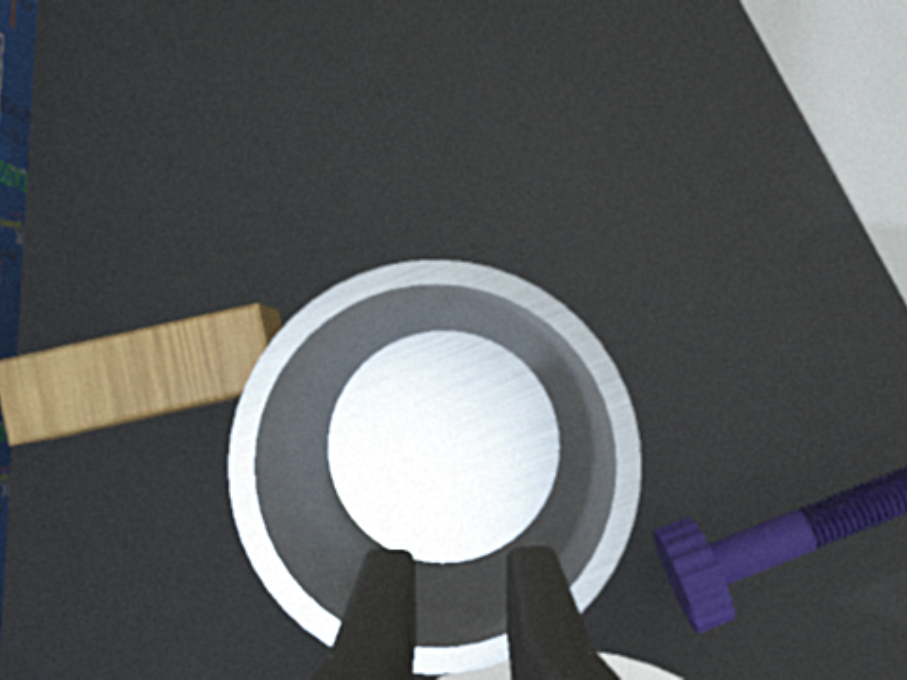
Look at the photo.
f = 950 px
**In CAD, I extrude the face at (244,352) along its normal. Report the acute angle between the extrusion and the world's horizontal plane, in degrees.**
90

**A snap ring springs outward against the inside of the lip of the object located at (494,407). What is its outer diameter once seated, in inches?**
2.6

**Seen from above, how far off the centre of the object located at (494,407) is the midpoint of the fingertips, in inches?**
0.8

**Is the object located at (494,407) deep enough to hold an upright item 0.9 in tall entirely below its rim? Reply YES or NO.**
YES

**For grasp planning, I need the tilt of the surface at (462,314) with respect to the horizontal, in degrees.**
78

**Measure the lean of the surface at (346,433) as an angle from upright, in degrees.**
90

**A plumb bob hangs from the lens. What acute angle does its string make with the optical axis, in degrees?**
3

